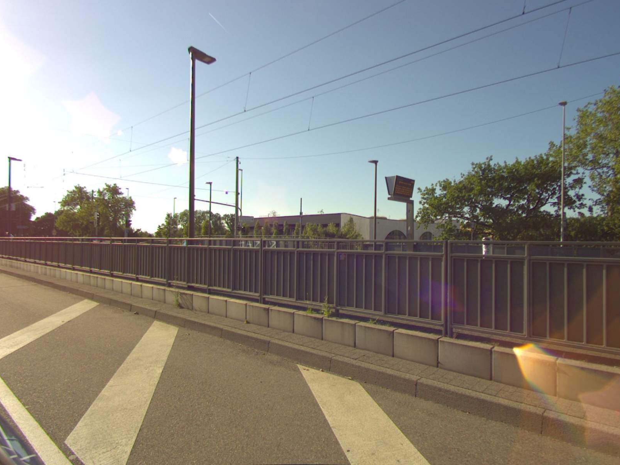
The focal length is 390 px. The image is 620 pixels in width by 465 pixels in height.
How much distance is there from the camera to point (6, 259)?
17062 millimetres

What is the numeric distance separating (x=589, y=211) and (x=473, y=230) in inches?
272

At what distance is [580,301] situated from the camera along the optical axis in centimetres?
321

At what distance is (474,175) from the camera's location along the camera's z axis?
3017 centimetres

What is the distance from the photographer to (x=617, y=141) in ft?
74.3

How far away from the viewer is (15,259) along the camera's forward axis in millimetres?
16188

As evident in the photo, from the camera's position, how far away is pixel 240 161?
162 feet

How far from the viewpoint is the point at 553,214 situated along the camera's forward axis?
28476 millimetres

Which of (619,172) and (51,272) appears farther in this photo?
(619,172)

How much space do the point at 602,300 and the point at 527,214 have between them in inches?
1215

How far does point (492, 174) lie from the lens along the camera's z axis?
29.8 meters

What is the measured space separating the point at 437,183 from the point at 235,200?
26.2 m

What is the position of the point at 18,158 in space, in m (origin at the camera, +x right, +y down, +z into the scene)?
(-14.02, -3.44, 18.28)

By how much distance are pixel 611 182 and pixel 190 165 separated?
2587 centimetres

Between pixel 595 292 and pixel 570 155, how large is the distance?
26.9 metres

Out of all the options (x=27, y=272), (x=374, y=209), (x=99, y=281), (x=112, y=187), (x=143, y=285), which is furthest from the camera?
(x=112, y=187)

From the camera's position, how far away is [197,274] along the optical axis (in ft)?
22.6

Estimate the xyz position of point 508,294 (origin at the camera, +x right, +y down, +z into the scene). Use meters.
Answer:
(1.80, 0.55, 3.55)

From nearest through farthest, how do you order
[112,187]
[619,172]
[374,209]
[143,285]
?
1. [143,285]
2. [374,209]
3. [619,172]
4. [112,187]

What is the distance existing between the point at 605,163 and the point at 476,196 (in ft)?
25.9

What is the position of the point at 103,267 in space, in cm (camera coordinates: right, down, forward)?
(-530, 89, 981)

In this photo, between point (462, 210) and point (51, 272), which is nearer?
point (51, 272)

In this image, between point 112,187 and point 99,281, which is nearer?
point 99,281
